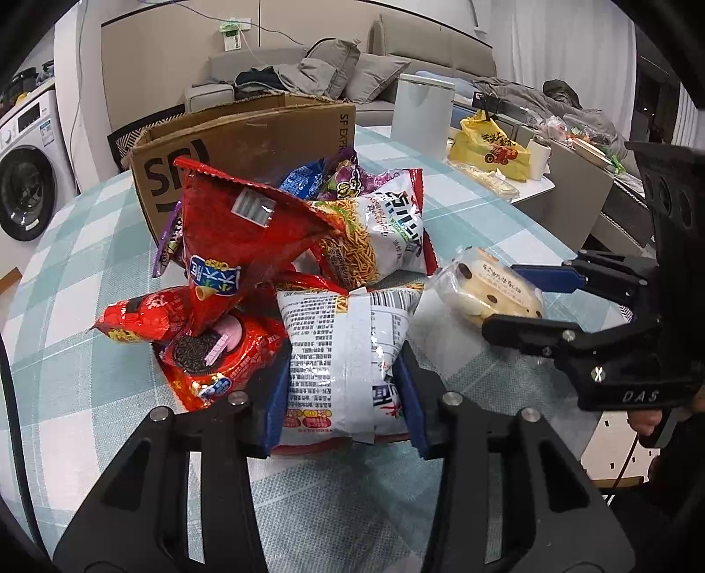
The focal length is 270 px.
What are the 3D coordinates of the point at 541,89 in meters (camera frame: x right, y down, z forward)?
(2.559, -2.473, 2.148)

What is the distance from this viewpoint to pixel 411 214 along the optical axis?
8.51 inches

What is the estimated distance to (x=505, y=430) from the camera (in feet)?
0.208

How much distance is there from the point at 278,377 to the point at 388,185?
0.613 feet

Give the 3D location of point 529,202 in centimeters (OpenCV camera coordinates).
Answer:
(67.7, -28.2, 80.1)

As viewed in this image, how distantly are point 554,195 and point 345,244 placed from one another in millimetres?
1341

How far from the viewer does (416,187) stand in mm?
224

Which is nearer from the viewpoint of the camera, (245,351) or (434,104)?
(245,351)

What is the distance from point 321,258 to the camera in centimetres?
19.9

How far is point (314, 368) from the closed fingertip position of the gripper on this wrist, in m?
0.030

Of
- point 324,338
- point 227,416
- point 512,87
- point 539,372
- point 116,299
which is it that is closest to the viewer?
point 227,416

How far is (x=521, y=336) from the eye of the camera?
123mm

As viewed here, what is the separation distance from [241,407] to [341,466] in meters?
0.108

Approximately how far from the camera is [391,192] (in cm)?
21.7

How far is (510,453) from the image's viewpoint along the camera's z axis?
5.9 centimetres

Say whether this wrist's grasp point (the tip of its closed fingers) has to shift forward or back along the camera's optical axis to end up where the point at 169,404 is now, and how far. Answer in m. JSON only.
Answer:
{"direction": "forward", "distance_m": 0.031}

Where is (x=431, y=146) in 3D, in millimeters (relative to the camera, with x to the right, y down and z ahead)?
(273, -419, 752)

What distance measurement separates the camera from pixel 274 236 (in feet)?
0.424

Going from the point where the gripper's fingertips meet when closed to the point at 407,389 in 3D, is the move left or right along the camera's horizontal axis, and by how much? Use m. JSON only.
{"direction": "right", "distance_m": 0.023}

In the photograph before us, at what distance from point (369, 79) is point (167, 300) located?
2.168 metres

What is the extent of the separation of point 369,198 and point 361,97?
202.7 centimetres

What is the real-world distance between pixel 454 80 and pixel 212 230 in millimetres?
3080

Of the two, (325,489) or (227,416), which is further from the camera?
(325,489)

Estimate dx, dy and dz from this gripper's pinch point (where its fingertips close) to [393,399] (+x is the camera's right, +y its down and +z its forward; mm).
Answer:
(19, 11, -35)

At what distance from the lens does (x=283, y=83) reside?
55.71 inches

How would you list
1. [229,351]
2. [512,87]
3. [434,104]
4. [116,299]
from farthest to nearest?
[512,87] > [434,104] > [116,299] > [229,351]

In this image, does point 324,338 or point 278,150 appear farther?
point 278,150
